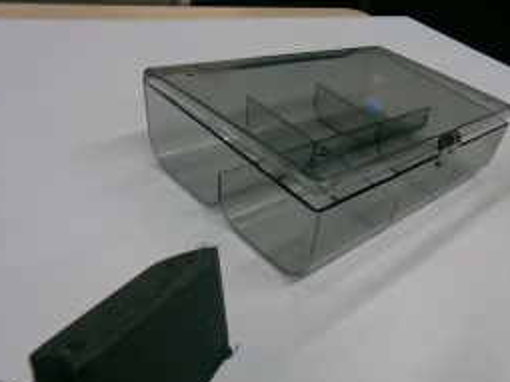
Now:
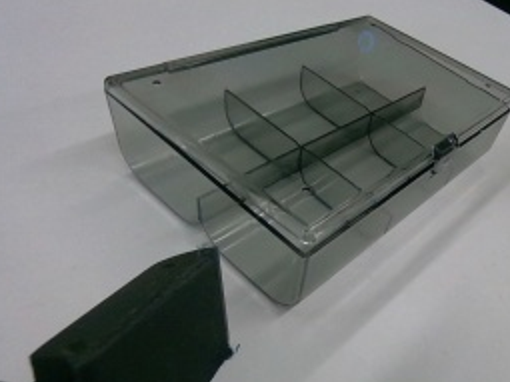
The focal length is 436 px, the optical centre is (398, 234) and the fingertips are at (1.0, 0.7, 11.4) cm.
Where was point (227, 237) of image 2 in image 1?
[244, 213]
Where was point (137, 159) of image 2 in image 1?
[165, 147]
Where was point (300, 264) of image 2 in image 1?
[312, 222]
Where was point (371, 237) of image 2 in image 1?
[377, 225]
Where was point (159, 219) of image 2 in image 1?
[179, 200]
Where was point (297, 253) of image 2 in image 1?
[310, 209]
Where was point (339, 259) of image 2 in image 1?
[347, 239]
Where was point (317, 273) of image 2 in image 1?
[327, 241]
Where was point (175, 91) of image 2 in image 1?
[204, 85]
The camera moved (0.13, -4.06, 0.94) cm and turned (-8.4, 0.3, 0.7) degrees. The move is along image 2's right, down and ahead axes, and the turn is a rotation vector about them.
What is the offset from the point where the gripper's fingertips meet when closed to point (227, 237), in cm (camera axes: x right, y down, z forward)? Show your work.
Match in image 1: (244, 213)
Lens distortion: small
Without the rotation = (244, 213) rotated by (8.4, -0.3, -0.7) degrees = (238, 150)
Disparity in y = 150 − 237 = -87 px
Pixels from centre = 150 − 234 = -84 px
Depth = (focal length × move down − pixels from centre × move ahead) ÷ disparity = (436 × (-4.06) − (-84) × 0.94) ÷ (-87) = (-1770.16 − (-78.96)) ÷ (-87) = -1691.2 ÷ (-87) = 19.4 cm
Right of the camera = (x − centre x) × depth ÷ focal length = (227 − 398) × 19.4 ÷ 436 = -7.6 cm
Down from the camera = (y − centre y) × depth ÷ focal length = (237 − 234) × 19.4 ÷ 436 = 0.1 cm
From the fingertips = (right, down, depth) − fingertips = (-7.6, 0.1, 19.4) − (1.0, 0.7, 11.4) = (-8.6, -0.6, 8.0) cm
Between the fingers? no
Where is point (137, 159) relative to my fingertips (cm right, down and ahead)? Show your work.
Match in image 1: (165, 147)
Lens distortion: small
Without the rotation = (165, 147) rotated by (8.4, -0.3, -0.7) degrees = (151, 81)
Disparity in y = 81 − 159 = -78 px
Pixels from centre = 81 − 234 = -153 px
Depth = (focal length × move down − pixels from centre × move ahead) ÷ disparity = (436 × (-4.06) − (-153) × 0.94) ÷ (-78) = (-1770.16 − (-143.82)) ÷ (-78) = -1626.34 ÷ (-78) = 20.9 cm
Right of the camera = (x − centre x) × depth ÷ focal length = (137 − 398) × 20.9 ÷ 436 = -12.5 cm
Down from the camera = (y − centre y) × depth ÷ focal length = (159 − 234) × 20.9 ÷ 436 = -3.6 cm
From the fingertips = (right, down, depth) − fingertips = (-12.5, -3.6, 20.9) − (1.0, 0.7, 11.4) = (-13.5, -4.3, 9.5) cm
Between the fingers? no
